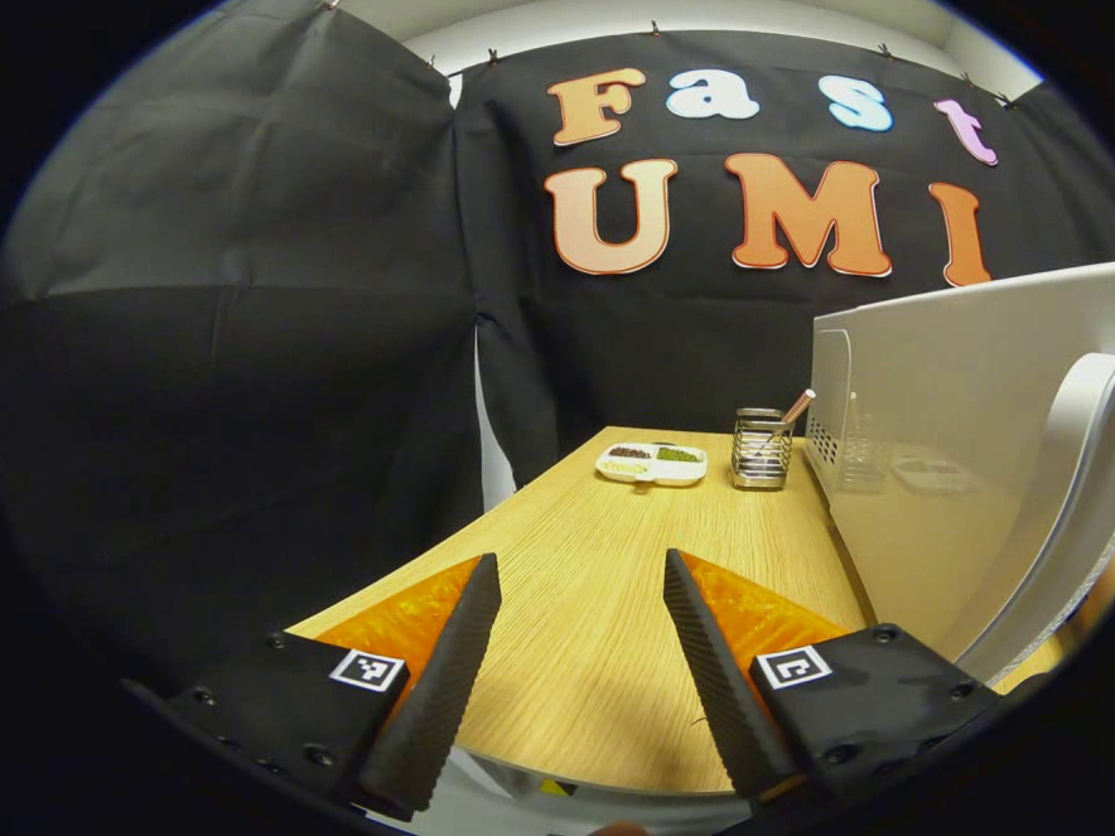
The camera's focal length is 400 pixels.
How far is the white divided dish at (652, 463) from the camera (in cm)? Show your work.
Physical span ≈ 16.2 cm
Edge pixels: (597, 460), (706, 467)
Span in the image = √((706 − 597)² + (467 − 460)²) = 109 px
Distance from the camera = focal length × physical span ÷ span in the image = 400 × 16.2 ÷ 109 = 59.4 cm
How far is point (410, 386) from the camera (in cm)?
80.1
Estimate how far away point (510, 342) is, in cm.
102.6
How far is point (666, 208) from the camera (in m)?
0.80
